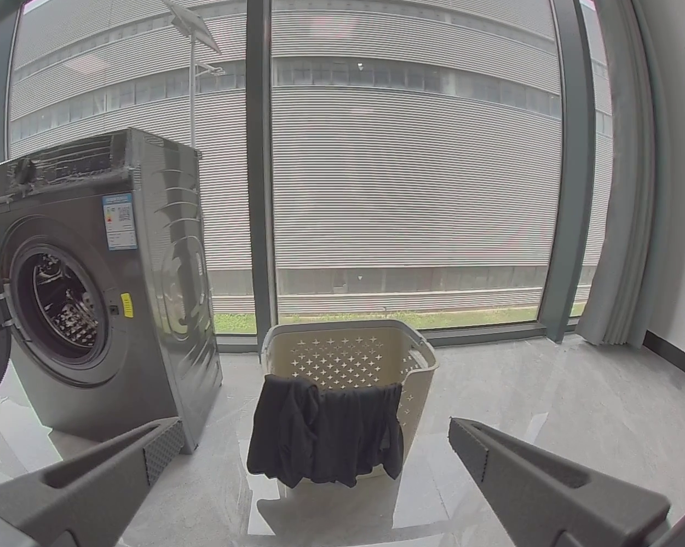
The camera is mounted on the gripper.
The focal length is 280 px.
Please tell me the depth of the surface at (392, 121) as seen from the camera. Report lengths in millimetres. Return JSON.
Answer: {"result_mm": 1074}
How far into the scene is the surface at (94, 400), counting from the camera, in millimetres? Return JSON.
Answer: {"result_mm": 551}
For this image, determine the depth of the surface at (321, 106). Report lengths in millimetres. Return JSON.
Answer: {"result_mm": 1023}
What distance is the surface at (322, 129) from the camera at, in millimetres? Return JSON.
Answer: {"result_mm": 1050}
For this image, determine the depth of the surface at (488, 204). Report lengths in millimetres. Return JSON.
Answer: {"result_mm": 1237}
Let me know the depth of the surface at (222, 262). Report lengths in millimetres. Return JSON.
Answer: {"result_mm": 1120}
